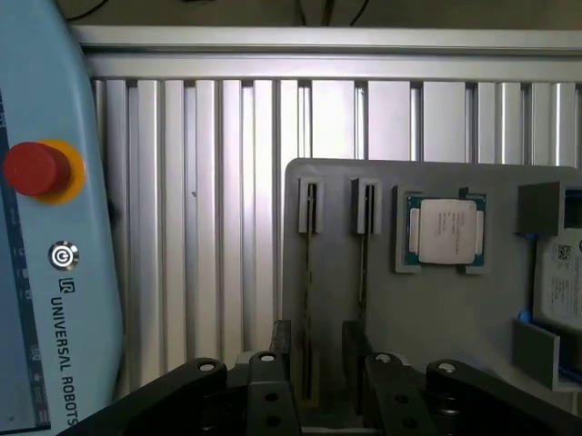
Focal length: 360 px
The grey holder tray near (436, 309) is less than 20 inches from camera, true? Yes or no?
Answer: Yes.
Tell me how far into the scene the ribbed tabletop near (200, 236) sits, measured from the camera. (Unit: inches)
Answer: Around 9.9 inches.
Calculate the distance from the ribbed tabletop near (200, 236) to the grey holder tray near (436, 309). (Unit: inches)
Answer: Around 6.7 inches.
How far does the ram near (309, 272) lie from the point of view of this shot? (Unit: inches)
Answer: Around 9.6 inches.
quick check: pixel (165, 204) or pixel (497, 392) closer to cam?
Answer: Pixel (497, 392).
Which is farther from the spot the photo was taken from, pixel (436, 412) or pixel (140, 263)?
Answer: Pixel (140, 263).
